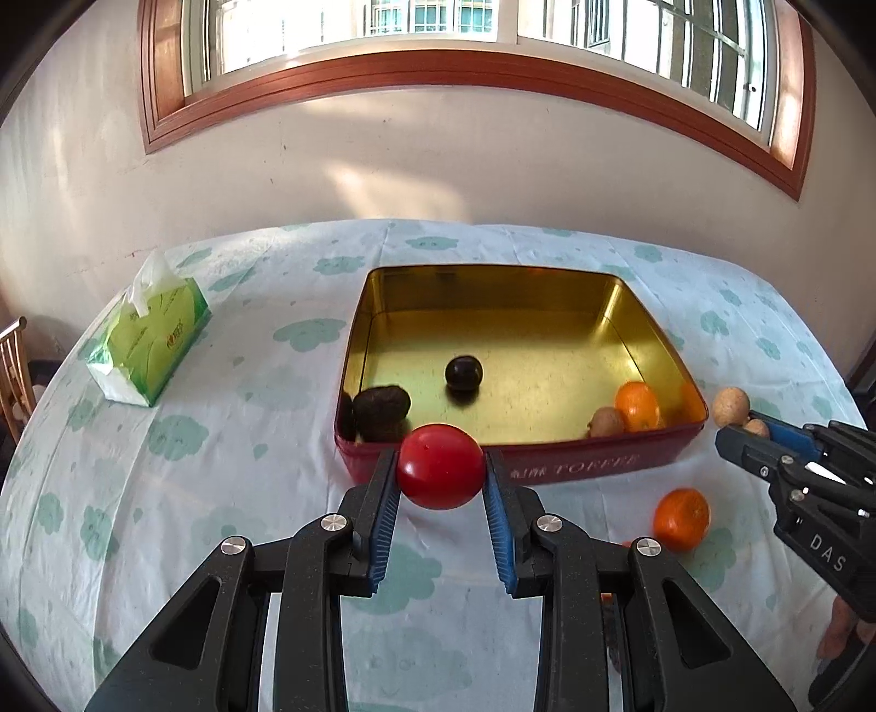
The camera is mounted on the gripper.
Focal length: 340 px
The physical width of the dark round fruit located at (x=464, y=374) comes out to 0.026 metres.
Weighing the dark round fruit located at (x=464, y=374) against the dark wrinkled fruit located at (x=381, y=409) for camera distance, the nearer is the dark wrinkled fruit.
